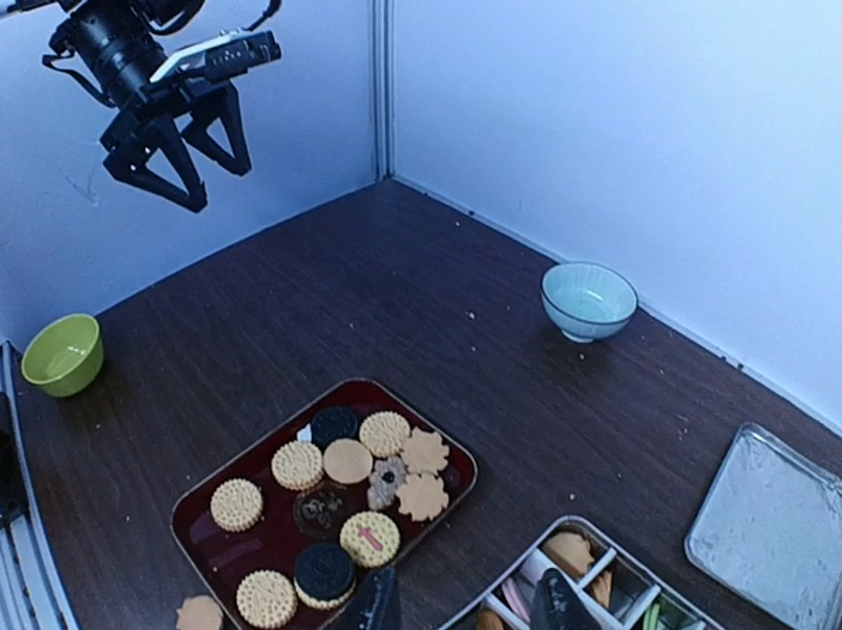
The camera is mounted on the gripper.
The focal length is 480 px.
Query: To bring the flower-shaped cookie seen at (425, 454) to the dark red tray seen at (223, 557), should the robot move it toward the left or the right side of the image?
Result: left
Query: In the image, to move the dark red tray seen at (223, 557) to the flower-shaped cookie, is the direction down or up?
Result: up
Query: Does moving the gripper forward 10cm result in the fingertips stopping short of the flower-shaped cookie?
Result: yes
